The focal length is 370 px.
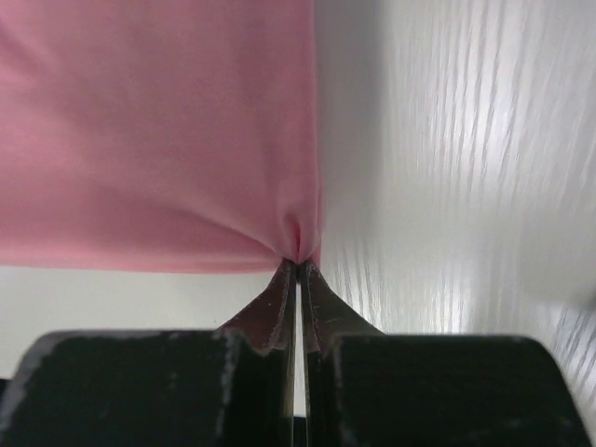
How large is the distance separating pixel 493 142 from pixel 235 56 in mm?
101

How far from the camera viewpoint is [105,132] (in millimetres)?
156

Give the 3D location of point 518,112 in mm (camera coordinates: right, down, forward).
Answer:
(77, -40, 127)

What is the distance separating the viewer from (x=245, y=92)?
0.140 m

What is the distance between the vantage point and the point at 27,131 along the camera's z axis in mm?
160

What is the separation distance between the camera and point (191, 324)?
0.724 feet

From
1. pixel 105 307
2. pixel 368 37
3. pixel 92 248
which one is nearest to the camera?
pixel 368 37

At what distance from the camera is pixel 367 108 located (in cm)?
13.7

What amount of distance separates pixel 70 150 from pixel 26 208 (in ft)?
0.138

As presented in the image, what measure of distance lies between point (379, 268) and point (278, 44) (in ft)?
0.351

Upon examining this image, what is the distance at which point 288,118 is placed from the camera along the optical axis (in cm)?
14.2

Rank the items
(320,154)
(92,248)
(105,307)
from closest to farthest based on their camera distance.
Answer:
1. (320,154)
2. (92,248)
3. (105,307)

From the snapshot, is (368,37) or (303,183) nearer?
(368,37)

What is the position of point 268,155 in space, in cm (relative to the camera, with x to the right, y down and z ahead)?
(-1.4, -2.8, 14.9)

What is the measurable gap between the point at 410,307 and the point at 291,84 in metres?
0.121

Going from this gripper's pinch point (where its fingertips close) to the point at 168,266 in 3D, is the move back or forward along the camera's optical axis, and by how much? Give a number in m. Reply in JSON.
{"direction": "forward", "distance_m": 0.027}

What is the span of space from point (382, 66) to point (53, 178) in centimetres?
15.4

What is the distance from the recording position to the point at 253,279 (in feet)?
0.624

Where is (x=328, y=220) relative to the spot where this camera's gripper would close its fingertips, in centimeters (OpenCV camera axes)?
(1.3, -1.9, 1.7)

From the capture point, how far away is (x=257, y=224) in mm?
158

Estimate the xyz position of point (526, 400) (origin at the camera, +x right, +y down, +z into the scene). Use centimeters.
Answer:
(1.9, 1.5, 2.9)

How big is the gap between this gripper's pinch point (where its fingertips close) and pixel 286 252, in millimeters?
12

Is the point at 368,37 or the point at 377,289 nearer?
the point at 368,37

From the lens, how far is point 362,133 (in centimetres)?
14.2

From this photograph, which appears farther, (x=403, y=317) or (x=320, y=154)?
(x=403, y=317)

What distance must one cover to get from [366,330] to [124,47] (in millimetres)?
137

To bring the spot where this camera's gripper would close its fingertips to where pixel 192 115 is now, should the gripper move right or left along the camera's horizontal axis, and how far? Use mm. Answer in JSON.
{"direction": "left", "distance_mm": 43}
